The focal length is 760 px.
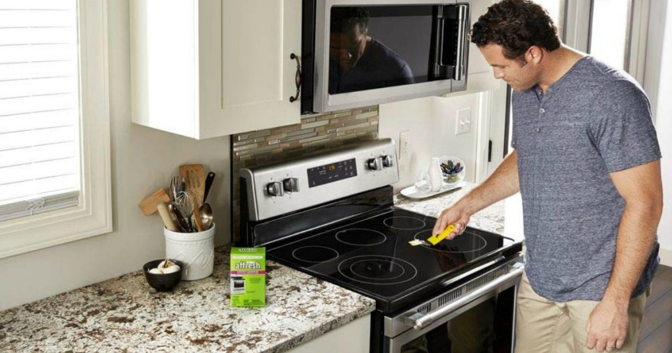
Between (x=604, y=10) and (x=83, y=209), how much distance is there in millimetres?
2974

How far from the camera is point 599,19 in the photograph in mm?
3896

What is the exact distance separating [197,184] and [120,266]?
0.30m

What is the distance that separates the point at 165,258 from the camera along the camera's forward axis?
2146 millimetres

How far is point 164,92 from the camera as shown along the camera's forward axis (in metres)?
1.87

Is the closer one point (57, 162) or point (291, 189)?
point (57, 162)

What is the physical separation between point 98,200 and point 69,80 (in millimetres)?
316

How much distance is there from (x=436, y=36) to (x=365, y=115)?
41cm

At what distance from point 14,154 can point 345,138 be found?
3.84 ft

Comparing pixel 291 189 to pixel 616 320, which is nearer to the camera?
pixel 616 320

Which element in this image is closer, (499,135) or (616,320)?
(616,320)

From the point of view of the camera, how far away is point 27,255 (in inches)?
73.0

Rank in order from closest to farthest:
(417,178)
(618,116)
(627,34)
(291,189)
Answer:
(618,116) < (291,189) < (417,178) < (627,34)

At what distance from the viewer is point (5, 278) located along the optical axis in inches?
72.0

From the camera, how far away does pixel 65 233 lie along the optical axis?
1.90 m

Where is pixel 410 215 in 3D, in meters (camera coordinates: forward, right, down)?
(2.67, 0.26, 0.14)

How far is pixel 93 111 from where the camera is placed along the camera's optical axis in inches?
74.8

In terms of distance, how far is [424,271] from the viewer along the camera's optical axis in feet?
7.07

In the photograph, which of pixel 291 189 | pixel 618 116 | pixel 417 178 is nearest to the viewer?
pixel 618 116

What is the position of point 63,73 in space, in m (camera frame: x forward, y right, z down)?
(1.83, -0.65, -0.25)

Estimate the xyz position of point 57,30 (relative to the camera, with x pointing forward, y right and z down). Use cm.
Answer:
(179, -65, -34)

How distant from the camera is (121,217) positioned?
6.69 feet

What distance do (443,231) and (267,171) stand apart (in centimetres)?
56
